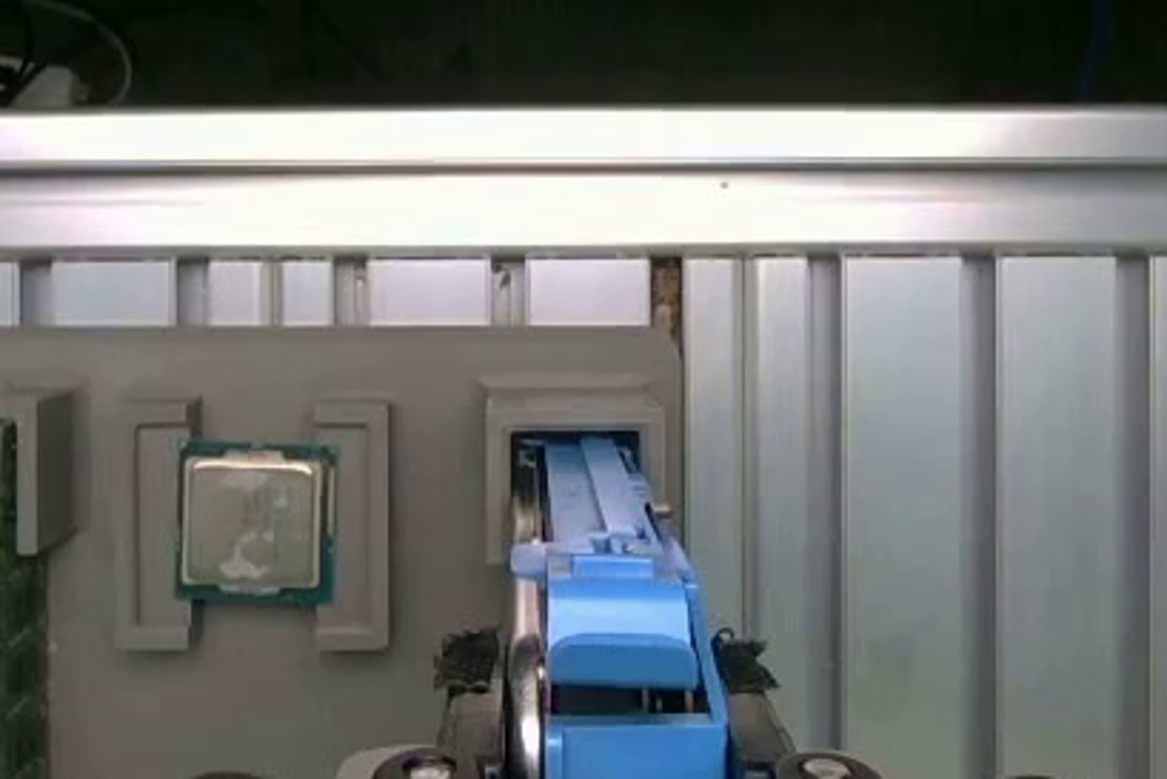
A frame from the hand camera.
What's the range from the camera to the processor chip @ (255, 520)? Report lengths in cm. approximately 26.1 centimeters
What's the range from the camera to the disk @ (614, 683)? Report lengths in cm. approximately 13.5 centimeters
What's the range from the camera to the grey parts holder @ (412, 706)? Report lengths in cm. approximately 27.3 centimeters
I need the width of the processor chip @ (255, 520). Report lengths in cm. approximately 3.6 centimeters
